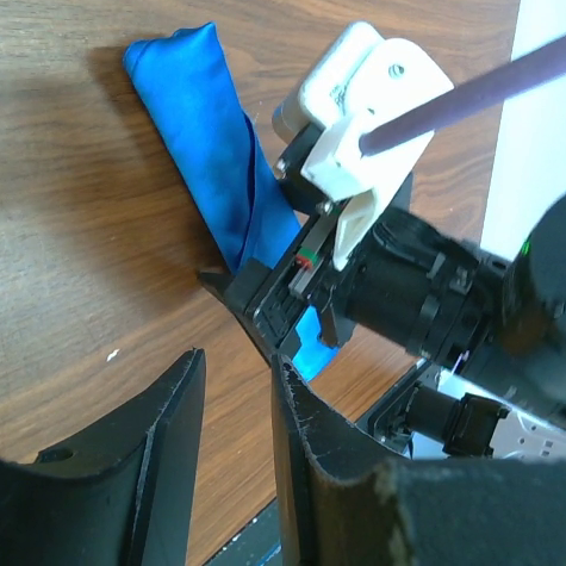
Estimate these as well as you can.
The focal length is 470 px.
the blue napkin @ column 179, row 74 left-right relation to gripper	left
the blue napkin @ column 179, row 74 camera depth	0.23 m
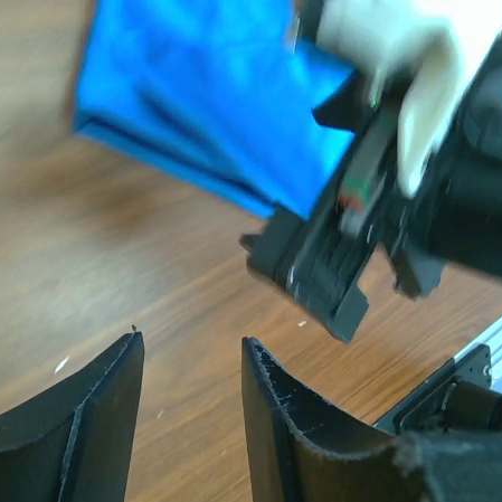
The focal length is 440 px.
the blue napkin @ column 193, row 86 camera depth	0.28 m
